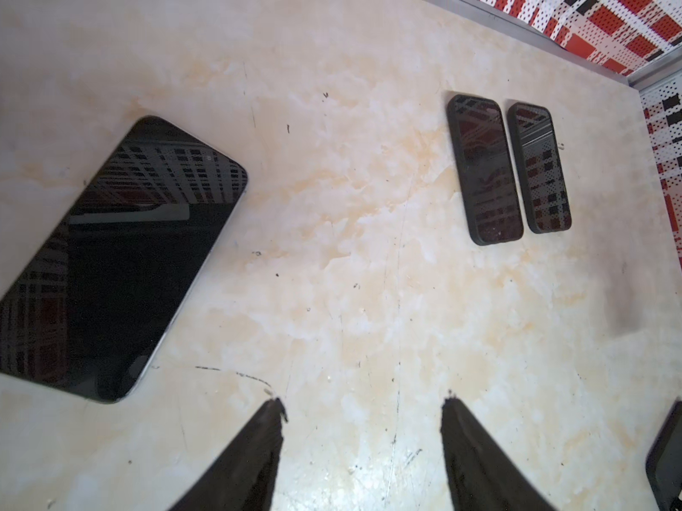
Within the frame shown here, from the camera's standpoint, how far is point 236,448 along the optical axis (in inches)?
2.91

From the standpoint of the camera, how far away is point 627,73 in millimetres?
514

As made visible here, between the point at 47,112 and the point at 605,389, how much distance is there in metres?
0.563

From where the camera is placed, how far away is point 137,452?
16.8cm

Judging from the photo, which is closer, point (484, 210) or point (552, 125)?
point (484, 210)

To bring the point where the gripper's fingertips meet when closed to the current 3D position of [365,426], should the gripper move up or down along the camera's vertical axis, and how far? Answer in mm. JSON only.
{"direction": "down", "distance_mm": 70}

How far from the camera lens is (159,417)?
173mm

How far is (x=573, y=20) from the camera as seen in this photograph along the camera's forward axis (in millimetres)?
418

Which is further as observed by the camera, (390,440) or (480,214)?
(480,214)

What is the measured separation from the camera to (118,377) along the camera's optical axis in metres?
0.163

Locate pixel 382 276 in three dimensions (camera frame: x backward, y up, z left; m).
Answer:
(-0.239, -0.016, -0.036)

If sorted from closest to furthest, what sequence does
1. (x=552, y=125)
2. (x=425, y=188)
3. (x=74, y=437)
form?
(x=74, y=437) < (x=425, y=188) < (x=552, y=125)

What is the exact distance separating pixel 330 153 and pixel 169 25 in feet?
0.440

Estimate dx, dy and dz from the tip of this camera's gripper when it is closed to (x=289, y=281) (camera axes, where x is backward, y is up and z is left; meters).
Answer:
(-0.116, 0.032, 0.042)

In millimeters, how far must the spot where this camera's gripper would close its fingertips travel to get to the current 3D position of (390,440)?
155

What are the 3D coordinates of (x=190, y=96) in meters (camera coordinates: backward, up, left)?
(-0.205, 0.102, 0.102)

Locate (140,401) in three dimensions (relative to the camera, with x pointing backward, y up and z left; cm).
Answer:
(-17.1, -7.6, 11.1)

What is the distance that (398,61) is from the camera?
0.281 metres

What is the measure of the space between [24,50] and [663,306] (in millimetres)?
753

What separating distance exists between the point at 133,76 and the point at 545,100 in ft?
1.510

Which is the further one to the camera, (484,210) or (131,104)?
(484,210)

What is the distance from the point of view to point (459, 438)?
77mm

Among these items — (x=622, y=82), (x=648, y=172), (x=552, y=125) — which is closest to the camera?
(x=552, y=125)

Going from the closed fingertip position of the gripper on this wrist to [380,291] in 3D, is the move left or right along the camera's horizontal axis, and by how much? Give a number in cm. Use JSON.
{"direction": "right", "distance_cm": 2.8}

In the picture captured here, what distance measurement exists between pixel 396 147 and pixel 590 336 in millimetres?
325

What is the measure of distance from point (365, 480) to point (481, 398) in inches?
4.97

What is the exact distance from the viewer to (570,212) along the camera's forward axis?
1.114ft
